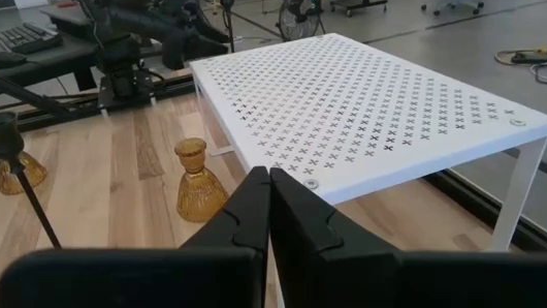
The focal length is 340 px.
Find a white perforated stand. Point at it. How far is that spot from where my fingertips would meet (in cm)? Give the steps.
Where the fingertips would meet: pixel (269, 180), depth ≈ 10.9 cm
White perforated stand: pixel (333, 112), depth ≈ 29.3 cm
Forward = object depth - fingertip depth = 29.3 - 10.9 = 18.4 cm
Right of the fingertips ≈ 7.4 cm
Down from the fingertips ≈ -2.9 cm
Total distance = √(forward² + right² + down²) = √(18.4² + 7.4² + (-2.9)²) = 20.0 cm
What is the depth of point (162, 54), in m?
0.552
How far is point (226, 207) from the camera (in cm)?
7.5
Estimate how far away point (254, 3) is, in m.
4.645
